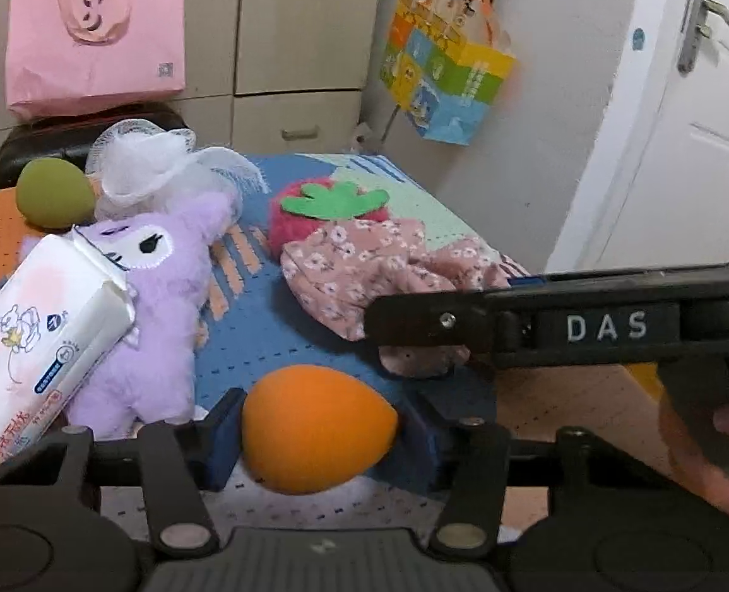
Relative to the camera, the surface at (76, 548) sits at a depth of 5 centimetres.
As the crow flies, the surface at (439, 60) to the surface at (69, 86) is 62 centimetres.
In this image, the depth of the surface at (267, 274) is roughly 23 centimetres.
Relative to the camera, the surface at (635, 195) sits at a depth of 74 centimetres.
